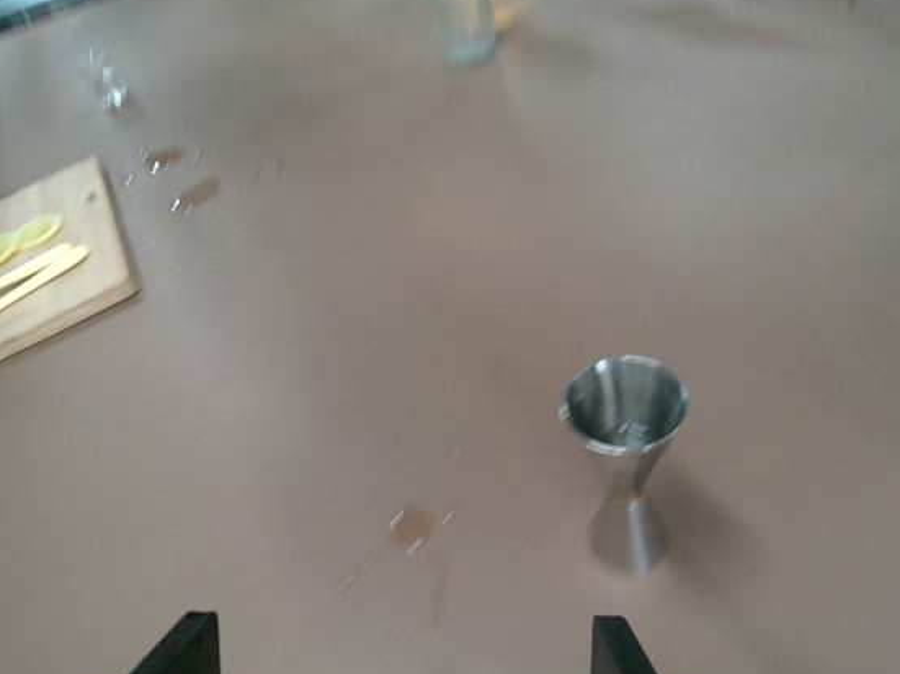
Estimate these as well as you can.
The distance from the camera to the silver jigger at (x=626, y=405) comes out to 261 millimeters.
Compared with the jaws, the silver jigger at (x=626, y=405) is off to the right.
